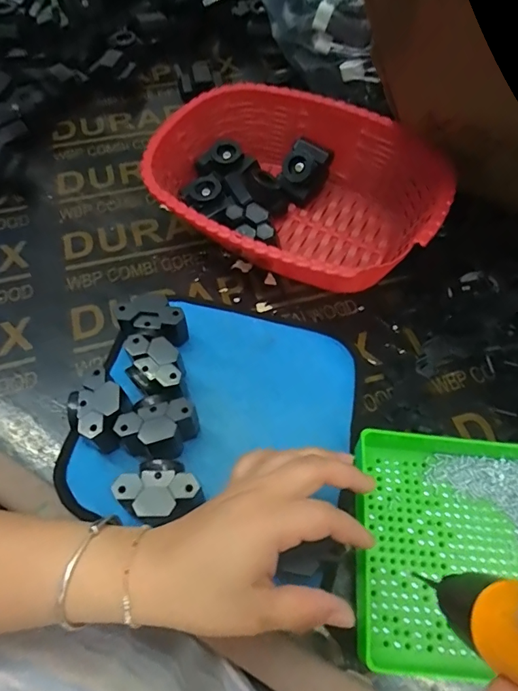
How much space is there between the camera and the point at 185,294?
0.438 metres

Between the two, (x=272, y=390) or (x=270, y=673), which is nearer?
(x=270, y=673)

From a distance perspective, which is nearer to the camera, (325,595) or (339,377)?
(325,595)

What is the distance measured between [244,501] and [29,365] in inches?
9.96

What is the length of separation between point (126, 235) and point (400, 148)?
0.285 metres

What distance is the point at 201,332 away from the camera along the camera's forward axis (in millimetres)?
412

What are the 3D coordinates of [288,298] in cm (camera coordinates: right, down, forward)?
(2.8, -4.6, 44.2)

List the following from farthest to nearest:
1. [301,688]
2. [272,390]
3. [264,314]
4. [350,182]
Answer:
[350,182]
[264,314]
[272,390]
[301,688]

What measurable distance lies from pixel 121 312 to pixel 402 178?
29.3cm

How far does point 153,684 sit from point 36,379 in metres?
0.246

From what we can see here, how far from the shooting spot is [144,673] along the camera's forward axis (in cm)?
30.6

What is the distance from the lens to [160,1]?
0.626 m

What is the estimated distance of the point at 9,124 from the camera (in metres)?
0.516

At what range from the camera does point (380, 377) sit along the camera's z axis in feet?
1.314

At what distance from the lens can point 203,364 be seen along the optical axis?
1.315 feet

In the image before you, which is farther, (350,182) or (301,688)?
(350,182)

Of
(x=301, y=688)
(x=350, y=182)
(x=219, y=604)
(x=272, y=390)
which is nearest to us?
(x=219, y=604)

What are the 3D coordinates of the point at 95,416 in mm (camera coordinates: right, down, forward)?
(-119, 52, 331)

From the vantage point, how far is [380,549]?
31.8cm

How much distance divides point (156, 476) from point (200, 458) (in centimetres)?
5.0

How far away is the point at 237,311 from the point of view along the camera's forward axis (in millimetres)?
434

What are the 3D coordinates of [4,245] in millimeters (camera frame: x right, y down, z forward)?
(-259, -102, 461)

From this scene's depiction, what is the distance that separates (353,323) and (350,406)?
0.288 ft
